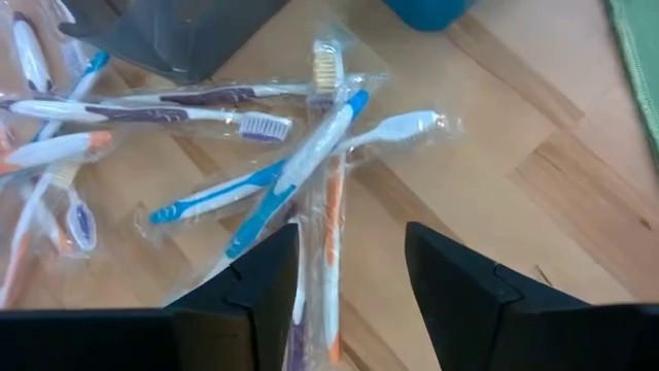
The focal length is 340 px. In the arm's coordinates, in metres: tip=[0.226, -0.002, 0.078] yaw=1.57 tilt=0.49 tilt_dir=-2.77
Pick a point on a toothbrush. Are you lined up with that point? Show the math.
Toothbrush: pixel (299, 169)
Going straight down, the gripper lands at: (375, 228)
Offset right in the image ≈ -0.040 m
Offset up in the image ≈ 0.033 m
Image right, in the arm's axes = (cos(yaw), sin(yaw)) = (cos(1.57), sin(1.57)) = (0.001, 1.000)
Image up, in the arm's axes = (-sin(yaw), cos(yaw)) = (-1.000, 0.001)
Move = offset right * image right + offset up * image up = -0.040 * (0.001, 1.000) + 0.033 * (-1.000, 0.001) = (-0.033, -0.040) m
Target = tip + move = (0.226, -0.002) + (-0.033, -0.040) = (0.193, -0.042) m
Distance to move = sqrt((-0.033)^2 + (-0.040)^2) = 0.052 m
Lined up (within 0.02 m)? 0.052 >= 0.02, so no
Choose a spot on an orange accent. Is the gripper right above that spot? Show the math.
Orange accent: pixel (101, 137)
Going straight down, the gripper lands at: (375, 228)
Offset right in the image ≈ -0.160 m
Offset up in the image ≈ 0.053 m
Image right, in the arm's axes = (cos(yaw), sin(yaw)) = (cos(1.57), sin(1.57)) = (0.001, 1.000)
Image up, in the arm's axes = (-sin(yaw), cos(yaw)) = (-1.000, 0.001)
Move = offset right * image right + offset up * image up = -0.160 * (0.001, 1.000) + 0.053 * (-1.000, 0.001) = (-0.053, -0.160) m
Target = tip + move = (0.226, -0.002) + (-0.053, -0.160) = (0.173, -0.162) m
Distance to move = sqrt((-0.053)^2 + (-0.160)^2) = 0.169 m
Lined up (within 0.02 m)? 0.169 >= 0.02, so no
